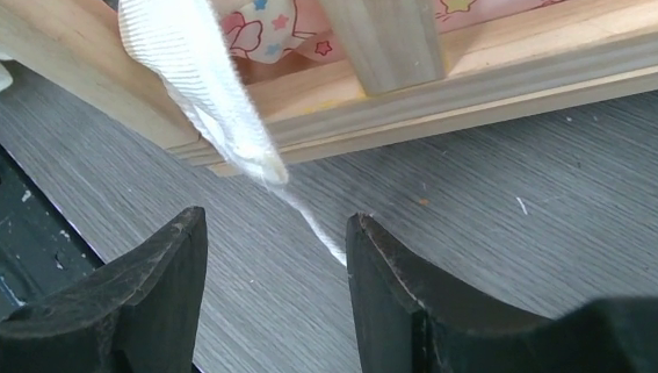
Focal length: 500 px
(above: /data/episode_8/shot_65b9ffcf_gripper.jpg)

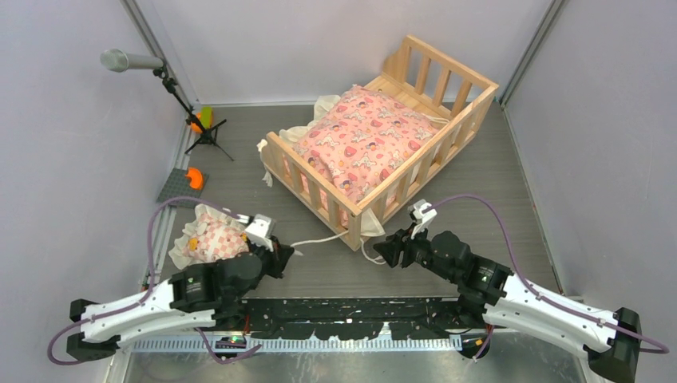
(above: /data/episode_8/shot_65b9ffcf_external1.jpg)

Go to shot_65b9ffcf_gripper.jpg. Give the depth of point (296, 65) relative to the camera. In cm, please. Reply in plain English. The picture puts point (296, 65) at a depth of 16.7 centimetres.
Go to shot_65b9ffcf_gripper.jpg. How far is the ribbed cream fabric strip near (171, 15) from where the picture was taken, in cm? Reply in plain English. The depth at the ribbed cream fabric strip near (171, 15) is 10.3 centimetres.
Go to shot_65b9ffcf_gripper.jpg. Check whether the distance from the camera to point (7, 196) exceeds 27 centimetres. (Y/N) Y
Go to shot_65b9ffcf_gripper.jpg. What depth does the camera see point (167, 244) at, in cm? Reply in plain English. Point (167, 244) sits 11.1 centimetres from the camera.
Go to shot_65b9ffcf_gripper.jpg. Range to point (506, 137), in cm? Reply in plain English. Seen from the camera, point (506, 137) lies at a depth of 27.0 centimetres.
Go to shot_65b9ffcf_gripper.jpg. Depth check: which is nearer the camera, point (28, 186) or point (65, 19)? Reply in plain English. Of point (28, 186) and point (65, 19), the shallower in depth is point (65, 19).
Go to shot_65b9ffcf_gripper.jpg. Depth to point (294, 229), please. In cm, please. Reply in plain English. From where the picture was taken, point (294, 229) is about 29.2 centimetres away.
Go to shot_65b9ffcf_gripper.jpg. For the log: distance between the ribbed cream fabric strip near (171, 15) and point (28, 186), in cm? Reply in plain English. Taking depth into account, the ribbed cream fabric strip near (171, 15) and point (28, 186) are 33.5 centimetres apart.
